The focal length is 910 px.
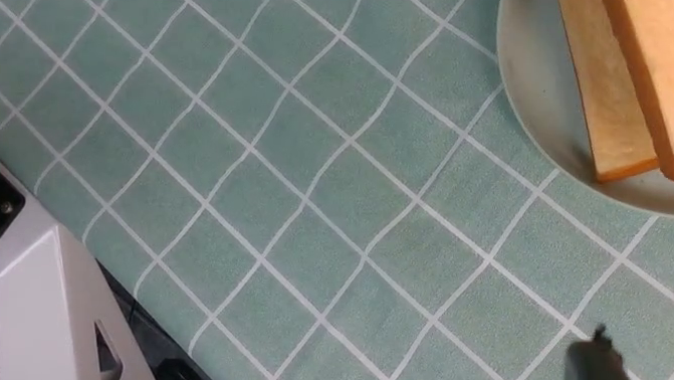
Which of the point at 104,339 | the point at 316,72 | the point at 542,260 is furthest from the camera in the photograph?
the point at 104,339

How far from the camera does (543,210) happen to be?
1.387ft

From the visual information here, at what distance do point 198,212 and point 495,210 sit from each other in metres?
0.169

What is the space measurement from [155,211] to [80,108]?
93mm

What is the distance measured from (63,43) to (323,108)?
0.637ft

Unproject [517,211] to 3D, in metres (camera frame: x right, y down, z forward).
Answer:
(0.086, 0.010, 0.428)

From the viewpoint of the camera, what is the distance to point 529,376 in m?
0.404

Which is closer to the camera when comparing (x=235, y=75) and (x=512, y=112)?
(x=512, y=112)

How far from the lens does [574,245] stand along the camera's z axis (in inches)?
16.22

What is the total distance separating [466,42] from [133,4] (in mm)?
223

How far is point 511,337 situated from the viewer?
41.3 centimetres

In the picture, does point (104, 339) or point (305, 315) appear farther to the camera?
point (104, 339)

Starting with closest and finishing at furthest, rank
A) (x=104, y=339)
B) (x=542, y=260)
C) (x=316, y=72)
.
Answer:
1. (x=542, y=260)
2. (x=316, y=72)
3. (x=104, y=339)

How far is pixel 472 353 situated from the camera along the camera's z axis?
0.419m

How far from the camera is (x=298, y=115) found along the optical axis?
1.635ft

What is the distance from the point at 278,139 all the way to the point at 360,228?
0.243 ft

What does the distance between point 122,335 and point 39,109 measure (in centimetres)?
15.6

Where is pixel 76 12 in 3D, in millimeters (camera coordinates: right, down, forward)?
(-164, -112, 587)

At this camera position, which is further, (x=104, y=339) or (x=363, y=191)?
(x=104, y=339)

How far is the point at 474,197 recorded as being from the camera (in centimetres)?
44.0

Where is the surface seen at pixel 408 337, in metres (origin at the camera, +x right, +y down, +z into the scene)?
(0.034, 0.070, 0.434)

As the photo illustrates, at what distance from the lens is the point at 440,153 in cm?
45.5

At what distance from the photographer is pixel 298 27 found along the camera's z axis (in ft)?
1.693
